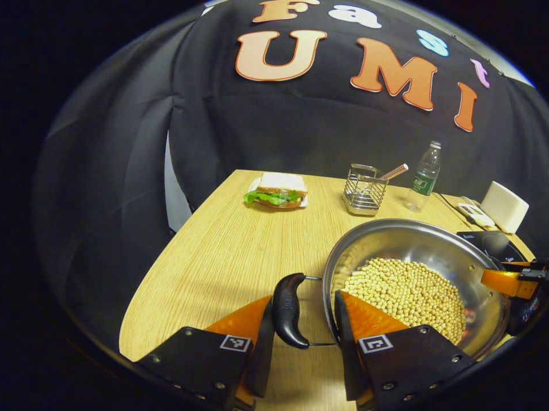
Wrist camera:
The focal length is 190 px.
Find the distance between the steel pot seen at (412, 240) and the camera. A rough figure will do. 21 cm
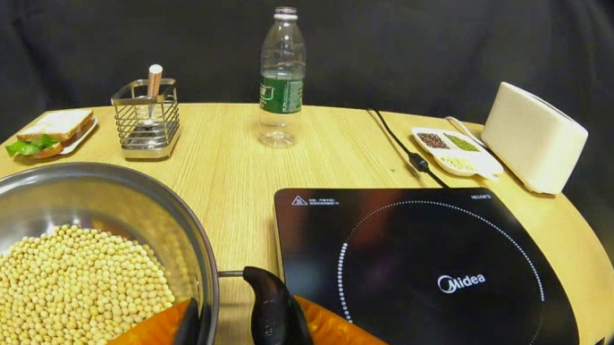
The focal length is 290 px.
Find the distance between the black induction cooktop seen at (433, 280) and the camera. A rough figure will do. 20 cm
